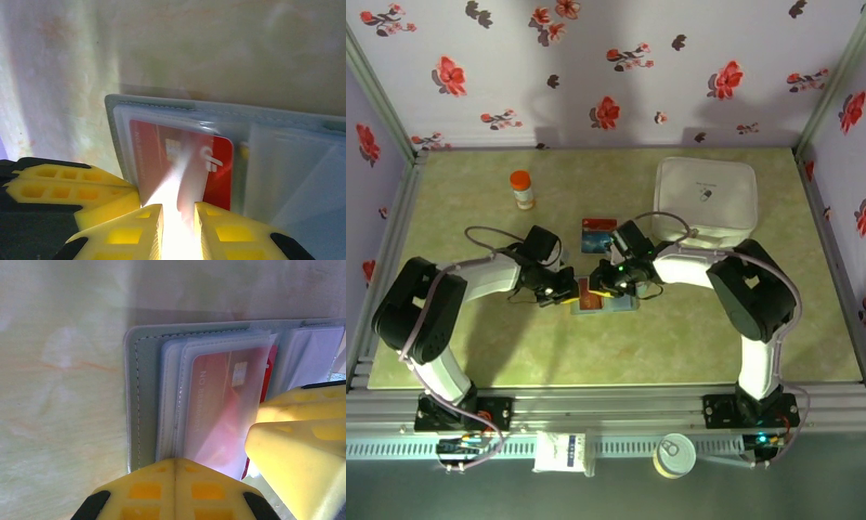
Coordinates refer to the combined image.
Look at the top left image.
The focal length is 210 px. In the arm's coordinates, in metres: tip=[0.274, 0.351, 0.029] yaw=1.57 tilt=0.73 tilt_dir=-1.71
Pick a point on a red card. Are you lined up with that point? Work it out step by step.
Red card: pixel (216, 162)
Going straight down, the gripper lands at: (185, 207)
Error right in the picture ≈ 0.015 m
Error up in the picture ≈ 0.028 m
Picture right, in the arm's axes = (cos(yaw), sin(yaw)) = (cos(1.57), sin(1.57)) = (0.001, 1.000)
Picture up, in the arm's axes = (-sin(yaw), cos(yaw)) = (-1.000, 0.001)
Move = error right × picture right + error up × picture up = 0.015 × (0.001, 1.000) + 0.028 × (-1.000, 0.001) = (-0.028, 0.015) m
New position = tip + move = (0.274, 0.351) + (-0.028, 0.015) = (0.246, 0.366) m
Length of the move = √((-0.028)² + 0.015²) = 0.032 m
Lined up (within 0.02 m)? 0.032 ≥ 0.02, so no
